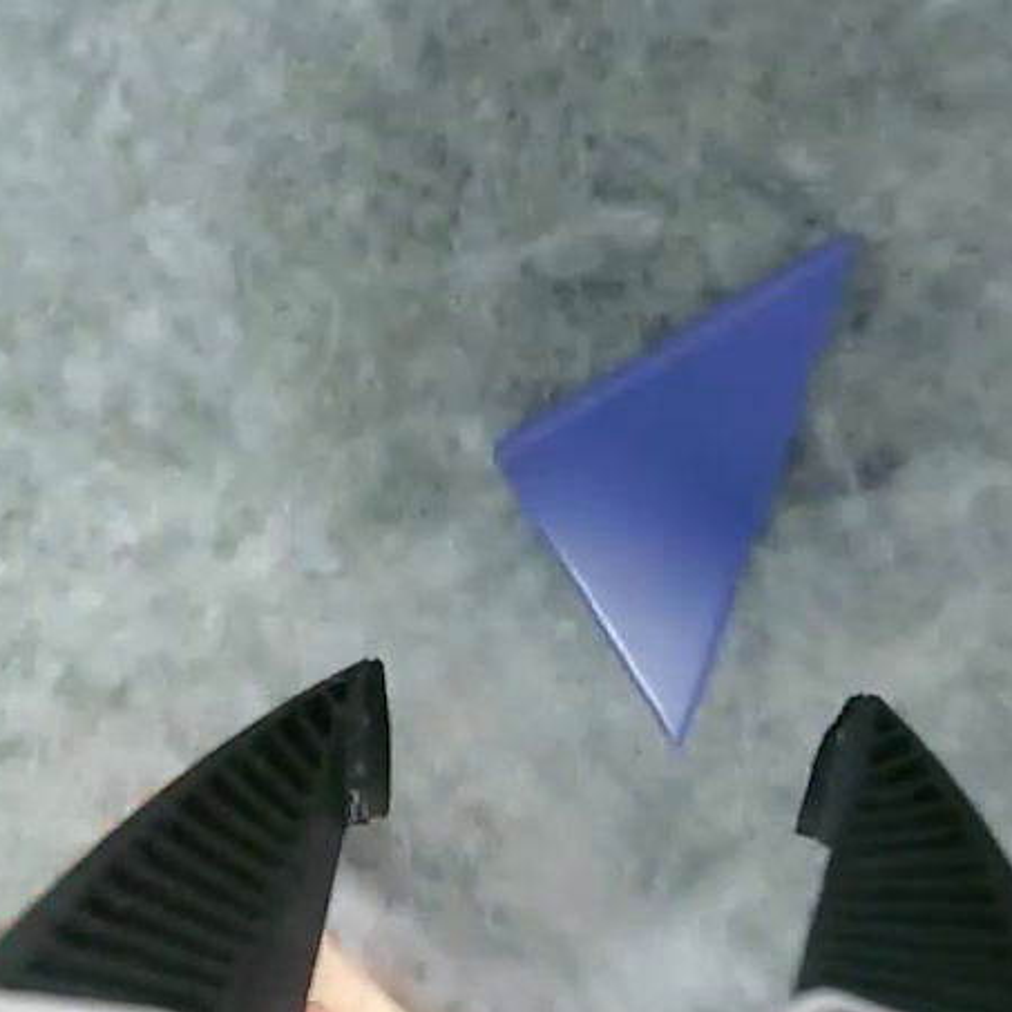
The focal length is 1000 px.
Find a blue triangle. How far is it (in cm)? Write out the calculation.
Pixel: (644, 479)
Edges: (553, 411), (773, 493)
Apparent span = √((773 − 553)² + (493 − 411)²) = 235 px
True span ≈ 3.0 cm
Distance from the camera = focal length × true span ÷ apparent span = 1000 × 3.0 ÷ 235 = 12.8 cm
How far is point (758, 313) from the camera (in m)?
0.123
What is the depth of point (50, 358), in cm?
15.2
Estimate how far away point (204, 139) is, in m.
0.139
